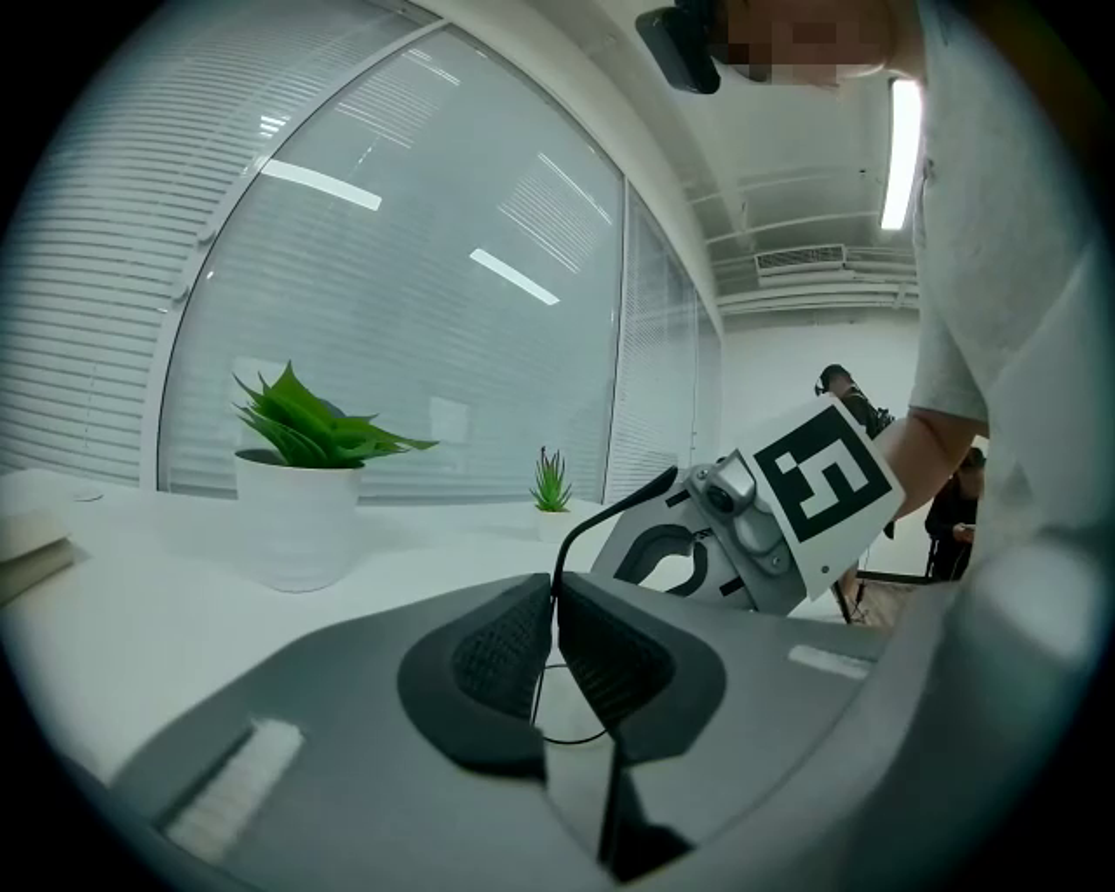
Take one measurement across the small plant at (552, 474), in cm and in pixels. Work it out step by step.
True size ~ 8.9 cm
Opposite edges: (547, 510), (557, 450)
Apparent size = sqrt((557 - 547)**2 + (510 - 450)**2) = 61 px
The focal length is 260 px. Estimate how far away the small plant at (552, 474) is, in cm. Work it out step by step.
Distance from the camera = focal length * true size / apparent size = 260 * 8.9 / 61 = 37.9 cm
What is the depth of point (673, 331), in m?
1.388
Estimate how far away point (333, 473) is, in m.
0.150
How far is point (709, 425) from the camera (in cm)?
204.8
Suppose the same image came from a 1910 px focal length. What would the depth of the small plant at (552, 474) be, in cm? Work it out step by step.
Distance from the camera = focal length * true size / apparent size = 1910 * 8.9 / 61 = 278.7 cm
